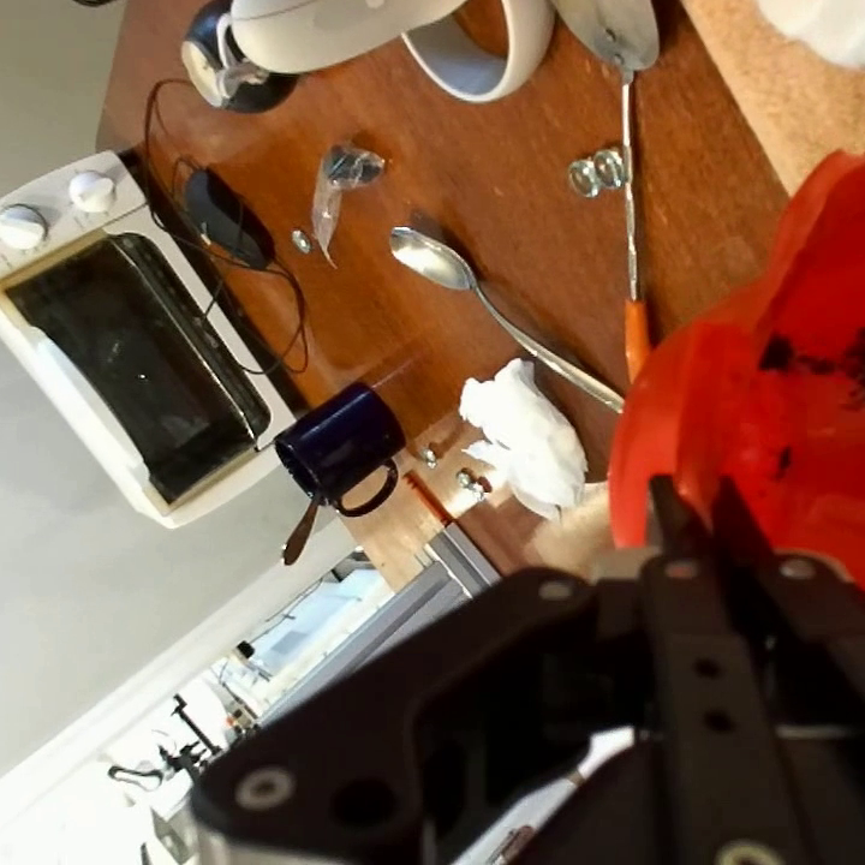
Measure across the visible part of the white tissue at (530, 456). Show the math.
Real size ≈ 10.8 cm
Endpoints: (482, 382), (563, 507)
Apparent size = √((563 - 482)² + (507 - 382)²) = 149 px
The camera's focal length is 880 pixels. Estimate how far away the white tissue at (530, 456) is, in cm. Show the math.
Depth = focal length · real size / apparent size = 880 · 10.8 / 149 = 63.8 cm
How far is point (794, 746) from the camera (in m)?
0.094
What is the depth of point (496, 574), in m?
0.894
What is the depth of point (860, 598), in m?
0.121
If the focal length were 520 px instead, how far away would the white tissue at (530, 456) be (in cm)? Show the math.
Depth = focal length · real size / apparent size = 520 · 10.8 / 149 = 37.7 cm
